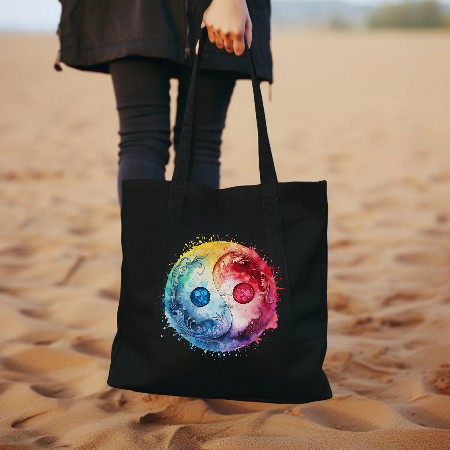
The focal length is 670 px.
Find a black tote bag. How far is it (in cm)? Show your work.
Position in the image: (224, 282)
Opposite edges: (205, 29), (229, 399)
Size in the image = sqrt((229 - 205)**2 + (399 - 29)**2) = 371 px
True size ~ 66.0 cm
Depth = focal length * true size / size in the image = 670 * 66.0 / 371 = 119.2 cm
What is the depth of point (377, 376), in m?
1.397
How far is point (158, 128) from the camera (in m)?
1.426
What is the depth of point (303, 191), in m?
1.207
